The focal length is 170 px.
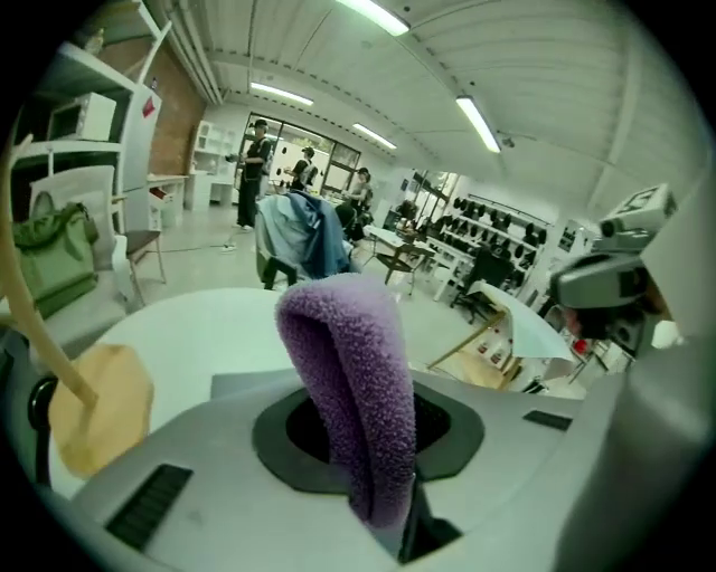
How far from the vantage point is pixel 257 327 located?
227mm

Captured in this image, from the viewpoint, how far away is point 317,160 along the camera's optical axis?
4280mm

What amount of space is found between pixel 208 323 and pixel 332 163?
5.79 metres

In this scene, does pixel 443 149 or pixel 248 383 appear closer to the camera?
pixel 248 383

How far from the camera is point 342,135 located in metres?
4.02

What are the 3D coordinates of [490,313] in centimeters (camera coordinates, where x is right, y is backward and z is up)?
(219.8, -244.6, -48.5)

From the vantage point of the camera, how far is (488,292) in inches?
28.65

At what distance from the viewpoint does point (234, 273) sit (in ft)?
4.59

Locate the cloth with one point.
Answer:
(341,348)

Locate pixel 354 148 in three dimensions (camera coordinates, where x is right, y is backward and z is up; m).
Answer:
(-0.219, -4.333, 4.206)

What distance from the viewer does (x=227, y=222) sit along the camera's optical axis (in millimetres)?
2460

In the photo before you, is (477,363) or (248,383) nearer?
(248,383)

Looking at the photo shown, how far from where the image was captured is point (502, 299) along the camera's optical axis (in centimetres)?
68.5

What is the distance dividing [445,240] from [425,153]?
8.205ft

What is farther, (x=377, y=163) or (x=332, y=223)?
(x=377, y=163)

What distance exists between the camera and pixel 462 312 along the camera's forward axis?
7.592 feet

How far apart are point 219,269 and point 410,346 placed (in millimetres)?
1888

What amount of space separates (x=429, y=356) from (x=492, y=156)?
384.3 centimetres
